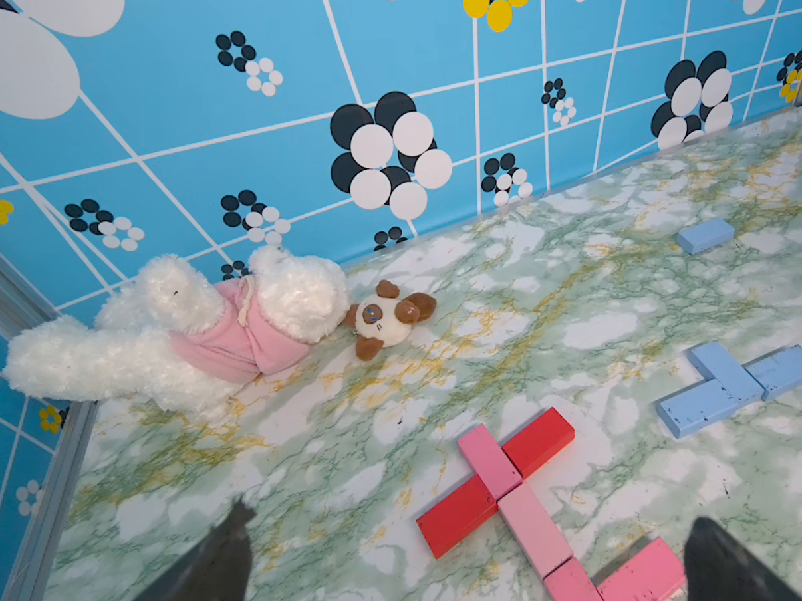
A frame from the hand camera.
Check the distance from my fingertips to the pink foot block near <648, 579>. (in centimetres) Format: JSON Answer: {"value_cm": 29.4}
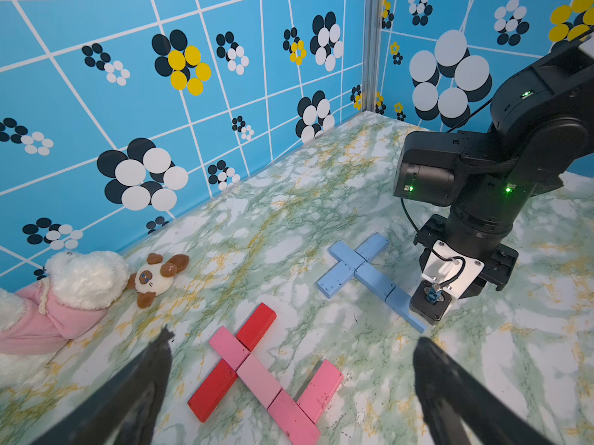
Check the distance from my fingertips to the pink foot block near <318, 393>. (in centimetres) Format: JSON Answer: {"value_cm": 27.4}
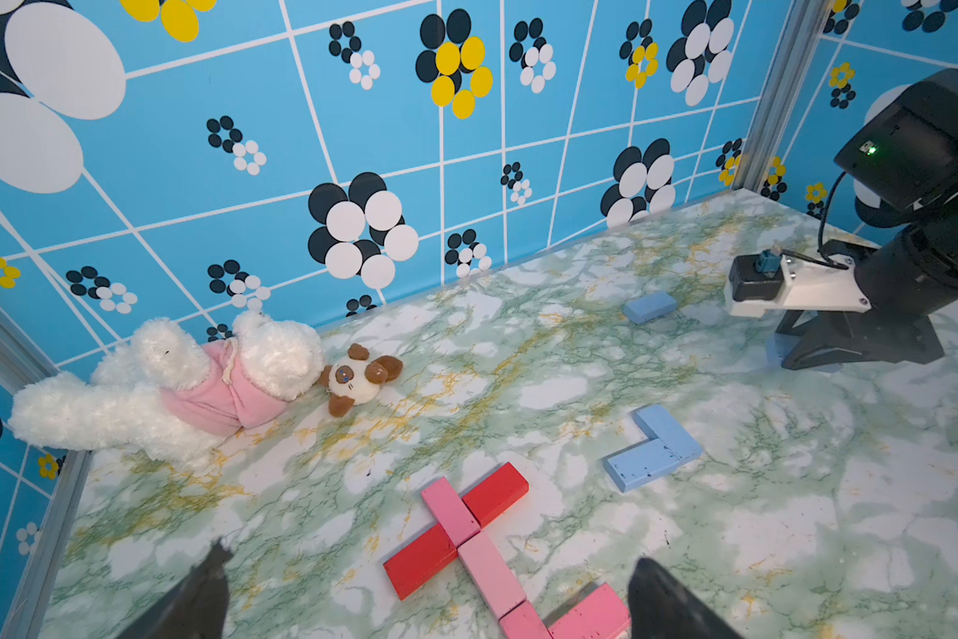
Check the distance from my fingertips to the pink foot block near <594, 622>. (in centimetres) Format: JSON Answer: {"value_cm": 29.7}
